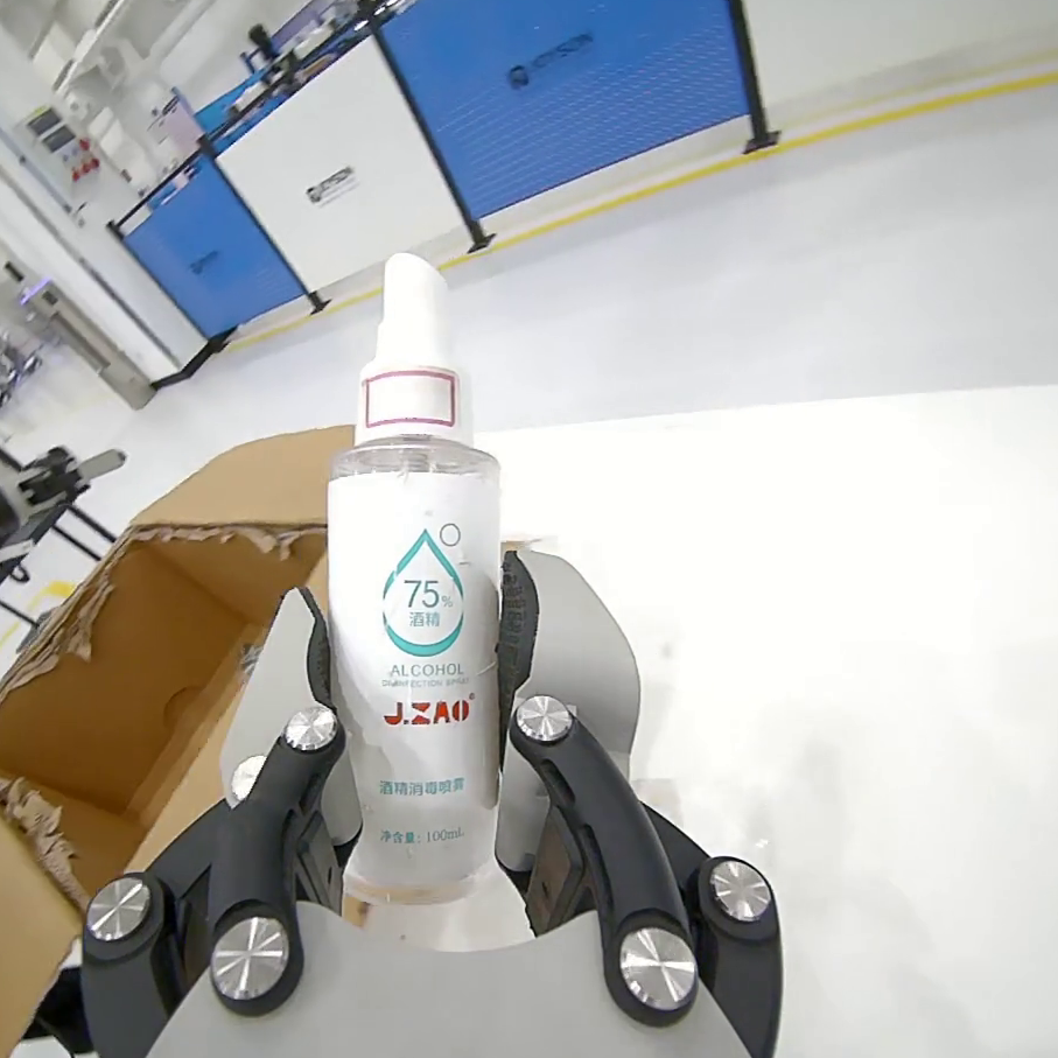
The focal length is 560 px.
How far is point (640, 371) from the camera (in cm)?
169.8
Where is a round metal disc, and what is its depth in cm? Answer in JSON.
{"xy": [659, 968], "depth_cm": 5.7}
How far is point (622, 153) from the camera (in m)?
2.423
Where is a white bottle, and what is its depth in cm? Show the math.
Pixel: (415, 502)
Endpoints: (329, 577), (498, 577)
Size in the image = 498 - 329 = 169 px
True size ≈ 3.4 cm
Distance from the camera = focal length * true size / size in the image = 560 * 3.4 / 169 = 11.3 cm
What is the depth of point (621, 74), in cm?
216.9
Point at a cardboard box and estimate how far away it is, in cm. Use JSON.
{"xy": [89, 758], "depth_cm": 48.7}
